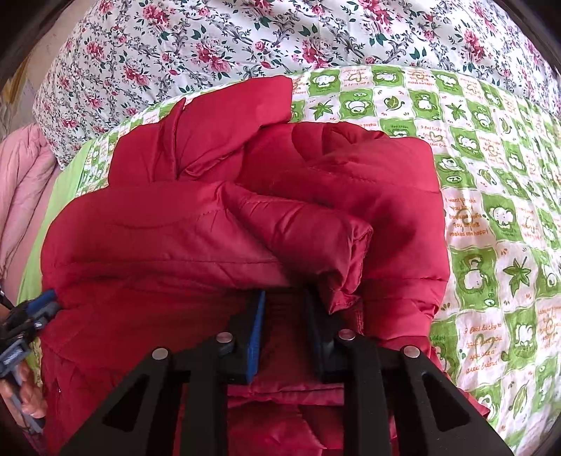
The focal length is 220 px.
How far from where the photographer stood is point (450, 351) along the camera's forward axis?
0.281 ft

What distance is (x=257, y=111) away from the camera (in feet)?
0.561

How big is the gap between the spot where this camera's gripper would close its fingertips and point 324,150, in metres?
0.113

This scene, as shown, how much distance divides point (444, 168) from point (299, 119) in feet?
0.516

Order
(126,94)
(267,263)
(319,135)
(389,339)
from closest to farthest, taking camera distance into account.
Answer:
(389,339) → (267,263) → (319,135) → (126,94)

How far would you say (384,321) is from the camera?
0.264ft

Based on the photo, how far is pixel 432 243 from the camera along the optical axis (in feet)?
0.269

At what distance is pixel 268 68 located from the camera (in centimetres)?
22.9

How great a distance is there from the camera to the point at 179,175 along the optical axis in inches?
7.27

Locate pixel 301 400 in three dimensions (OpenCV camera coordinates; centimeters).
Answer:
(0.7, 6.7, 7.1)

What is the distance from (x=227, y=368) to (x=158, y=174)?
207 mm

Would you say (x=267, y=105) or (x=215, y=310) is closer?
(x=215, y=310)

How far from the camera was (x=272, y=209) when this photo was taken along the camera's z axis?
0.094 m

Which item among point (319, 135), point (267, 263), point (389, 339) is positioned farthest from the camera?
point (319, 135)

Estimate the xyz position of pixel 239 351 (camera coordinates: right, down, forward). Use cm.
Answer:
(-1.6, 4.0, 6.8)

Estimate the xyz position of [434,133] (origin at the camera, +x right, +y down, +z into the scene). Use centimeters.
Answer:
(15.1, -10.6, 15.7)

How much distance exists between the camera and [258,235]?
96 mm

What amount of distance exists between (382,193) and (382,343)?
0.065 m

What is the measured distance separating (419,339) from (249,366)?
0.242 feet

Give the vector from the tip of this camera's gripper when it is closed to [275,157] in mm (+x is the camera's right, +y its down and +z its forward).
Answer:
(-8, -104, 39)

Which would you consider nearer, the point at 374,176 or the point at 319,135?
the point at 374,176

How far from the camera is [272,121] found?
0.587 ft

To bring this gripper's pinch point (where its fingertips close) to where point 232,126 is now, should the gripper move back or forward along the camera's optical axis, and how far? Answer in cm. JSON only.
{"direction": "forward", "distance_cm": 4.2}

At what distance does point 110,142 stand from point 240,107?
344 mm

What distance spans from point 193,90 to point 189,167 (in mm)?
195

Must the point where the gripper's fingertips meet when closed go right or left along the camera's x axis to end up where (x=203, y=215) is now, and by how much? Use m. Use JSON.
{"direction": "left", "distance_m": 0.039}
